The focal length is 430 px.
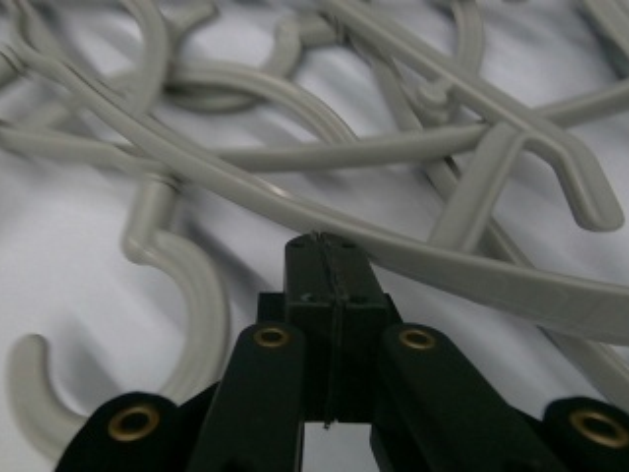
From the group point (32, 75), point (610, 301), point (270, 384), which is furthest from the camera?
point (32, 75)

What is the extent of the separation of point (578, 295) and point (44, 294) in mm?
153

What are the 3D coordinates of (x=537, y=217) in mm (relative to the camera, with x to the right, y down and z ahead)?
(75, -6, 152)

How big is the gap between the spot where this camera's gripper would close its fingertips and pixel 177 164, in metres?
0.045

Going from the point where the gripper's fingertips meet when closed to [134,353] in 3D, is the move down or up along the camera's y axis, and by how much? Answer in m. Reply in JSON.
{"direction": "down", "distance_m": 0.031}

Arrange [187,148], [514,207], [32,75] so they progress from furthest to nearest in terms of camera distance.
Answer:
[32,75] > [514,207] > [187,148]

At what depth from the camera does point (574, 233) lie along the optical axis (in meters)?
0.150

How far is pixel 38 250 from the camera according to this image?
0.145 m

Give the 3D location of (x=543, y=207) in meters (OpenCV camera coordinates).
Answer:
(0.078, -0.010, 0.153)

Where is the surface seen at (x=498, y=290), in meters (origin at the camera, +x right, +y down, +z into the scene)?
(0.038, 0.011, 0.093)

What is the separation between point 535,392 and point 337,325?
8.5 centimetres

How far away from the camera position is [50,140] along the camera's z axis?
0.496ft

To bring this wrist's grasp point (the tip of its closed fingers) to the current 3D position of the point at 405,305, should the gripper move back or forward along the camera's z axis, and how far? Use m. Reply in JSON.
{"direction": "forward", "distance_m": 0.026}

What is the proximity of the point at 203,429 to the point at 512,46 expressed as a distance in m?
0.191

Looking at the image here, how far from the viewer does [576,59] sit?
180 millimetres

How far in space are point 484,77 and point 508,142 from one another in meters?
0.066

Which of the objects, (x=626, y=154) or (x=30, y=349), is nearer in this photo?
(x=30, y=349)

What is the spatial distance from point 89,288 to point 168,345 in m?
0.035

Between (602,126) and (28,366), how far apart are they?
0.696 feet

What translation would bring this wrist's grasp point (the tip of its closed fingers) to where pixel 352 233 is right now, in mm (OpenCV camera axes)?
(10, -7, -10)

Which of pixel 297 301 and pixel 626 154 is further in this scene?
pixel 626 154

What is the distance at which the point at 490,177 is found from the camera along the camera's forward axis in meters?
0.113

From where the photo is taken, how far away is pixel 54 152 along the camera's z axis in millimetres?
153

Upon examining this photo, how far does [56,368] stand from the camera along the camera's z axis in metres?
0.129

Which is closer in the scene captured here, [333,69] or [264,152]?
[264,152]

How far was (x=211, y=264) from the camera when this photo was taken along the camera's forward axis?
0.409 feet

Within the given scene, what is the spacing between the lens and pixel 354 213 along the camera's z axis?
0.151 metres
